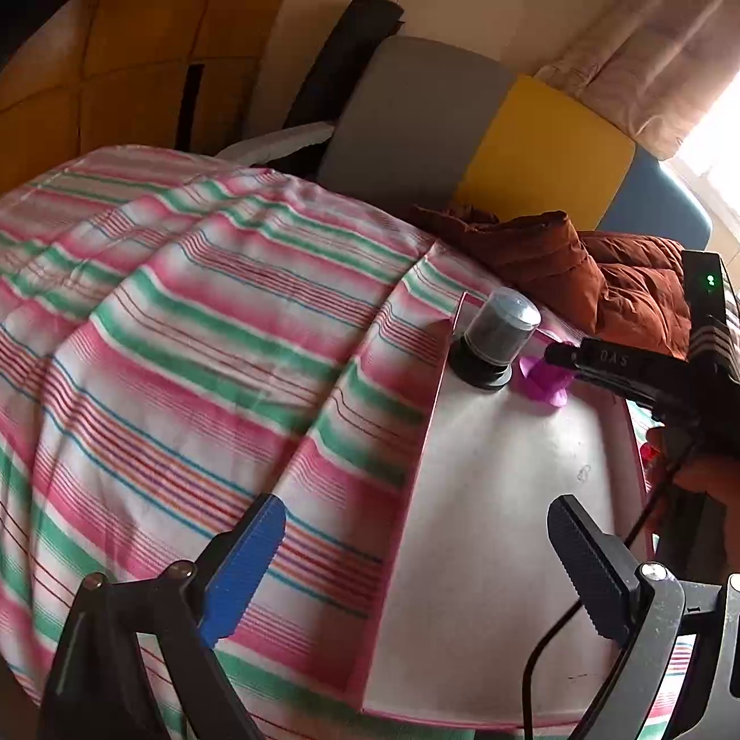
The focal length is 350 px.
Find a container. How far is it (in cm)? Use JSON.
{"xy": [496, 339], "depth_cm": 24.4}
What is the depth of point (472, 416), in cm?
24.6
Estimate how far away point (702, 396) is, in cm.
13.1
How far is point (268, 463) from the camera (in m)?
0.18
